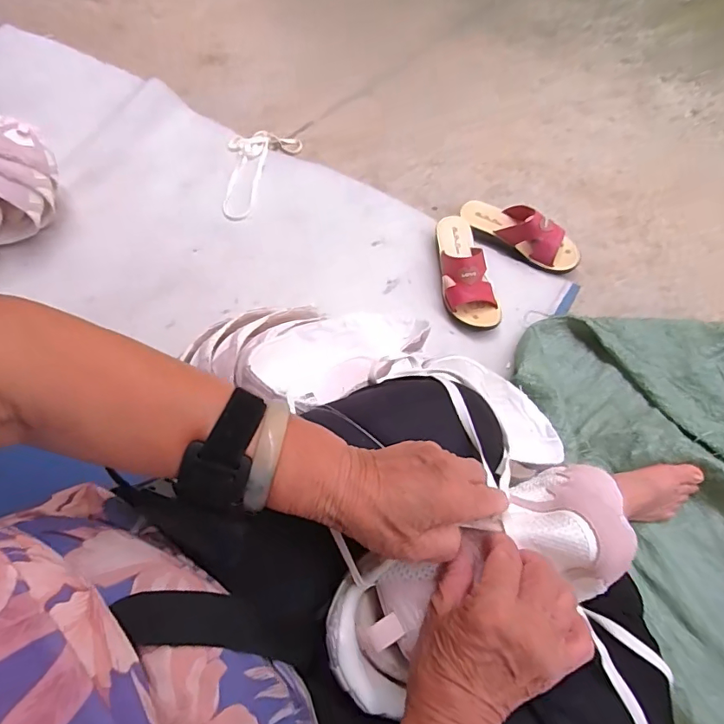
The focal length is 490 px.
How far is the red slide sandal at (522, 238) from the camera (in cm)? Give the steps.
Opposite edges: (465, 202), (576, 267)
Actual size ~ 23.8 cm
Size in pixels = sqrt((576 - 465)**2 + (267 - 202)**2) = 129 px
Distance = focal length * actual size / size in pixels = 490 * 23.8 / 129 = 90.4 cm
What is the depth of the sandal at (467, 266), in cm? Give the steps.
Opposite edges: (445, 217), (479, 329)
Actual size ~ 20.7 cm
Size in pixels = sqrt((479 - 445)**2 + (329 - 217)**2) = 117 px
Distance = focal length * actual size / size in pixels = 490 * 20.7 / 117 = 86.7 cm
